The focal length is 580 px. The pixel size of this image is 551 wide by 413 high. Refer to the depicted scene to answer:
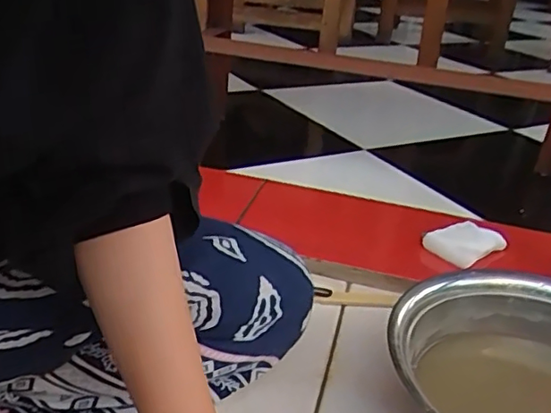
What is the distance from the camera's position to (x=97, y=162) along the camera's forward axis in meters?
0.33

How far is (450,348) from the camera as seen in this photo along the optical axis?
0.65 m

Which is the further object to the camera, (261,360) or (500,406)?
(500,406)

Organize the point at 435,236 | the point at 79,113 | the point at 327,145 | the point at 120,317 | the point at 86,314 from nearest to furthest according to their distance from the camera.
the point at 79,113 → the point at 120,317 → the point at 86,314 → the point at 435,236 → the point at 327,145

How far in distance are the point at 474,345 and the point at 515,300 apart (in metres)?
0.07

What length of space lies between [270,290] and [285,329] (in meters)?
0.04

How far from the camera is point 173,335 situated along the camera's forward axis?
14.25 inches

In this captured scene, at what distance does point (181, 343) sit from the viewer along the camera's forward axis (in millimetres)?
364

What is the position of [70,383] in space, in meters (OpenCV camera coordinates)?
(-0.162, 0.140, 0.455)

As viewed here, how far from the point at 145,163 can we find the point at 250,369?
24.4cm

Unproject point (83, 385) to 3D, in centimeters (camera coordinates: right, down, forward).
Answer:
(-15.2, 14.2, 45.7)

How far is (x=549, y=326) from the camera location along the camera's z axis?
59.9 cm

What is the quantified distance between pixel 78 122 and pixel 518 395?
1.703ft

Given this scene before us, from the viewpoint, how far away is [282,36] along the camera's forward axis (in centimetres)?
182.5

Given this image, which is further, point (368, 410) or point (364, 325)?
point (364, 325)

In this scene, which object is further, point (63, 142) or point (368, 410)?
point (368, 410)

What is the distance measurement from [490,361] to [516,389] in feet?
0.12

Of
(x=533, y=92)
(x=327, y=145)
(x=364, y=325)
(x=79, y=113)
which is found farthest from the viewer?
(x=327, y=145)

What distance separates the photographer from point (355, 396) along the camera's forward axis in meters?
0.57

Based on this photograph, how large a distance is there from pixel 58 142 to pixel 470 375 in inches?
19.84

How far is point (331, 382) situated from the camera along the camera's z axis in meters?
0.57

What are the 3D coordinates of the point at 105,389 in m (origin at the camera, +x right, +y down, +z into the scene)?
(-0.136, 0.146, 0.463)

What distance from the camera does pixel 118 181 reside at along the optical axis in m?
0.34
